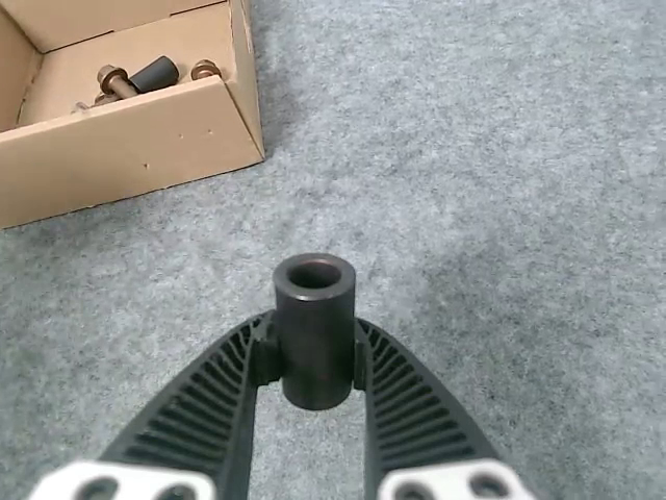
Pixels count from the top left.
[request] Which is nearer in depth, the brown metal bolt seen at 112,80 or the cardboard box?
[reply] cardboard box
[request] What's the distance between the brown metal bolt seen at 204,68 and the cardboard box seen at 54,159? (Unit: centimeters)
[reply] 11.8
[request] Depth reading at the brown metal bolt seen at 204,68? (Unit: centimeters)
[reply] 32.9
